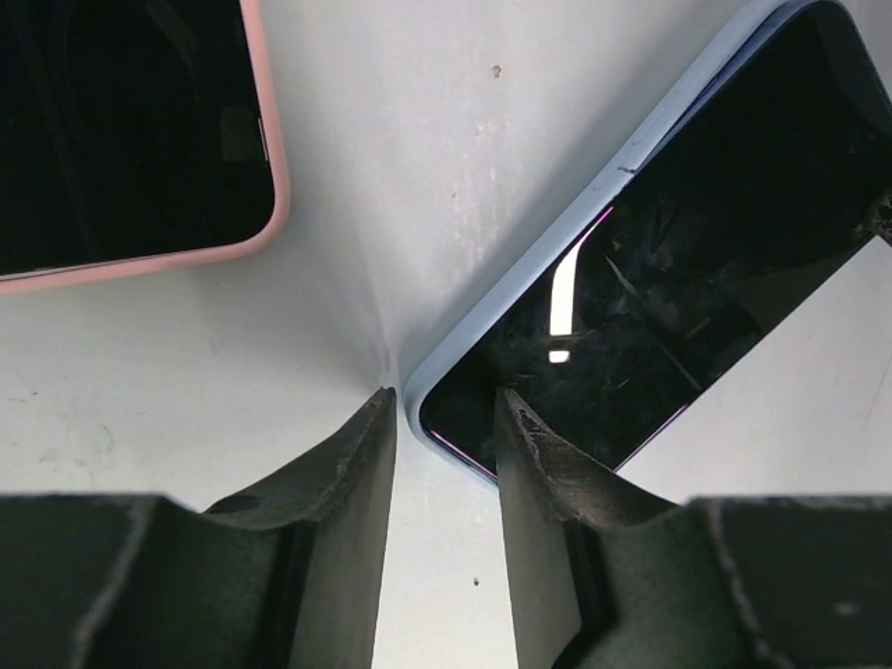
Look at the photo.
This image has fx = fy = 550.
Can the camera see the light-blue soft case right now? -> yes
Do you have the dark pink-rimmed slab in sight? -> yes
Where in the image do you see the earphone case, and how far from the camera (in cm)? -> can't see any earphone case
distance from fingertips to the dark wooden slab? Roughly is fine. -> no dark wooden slab visible
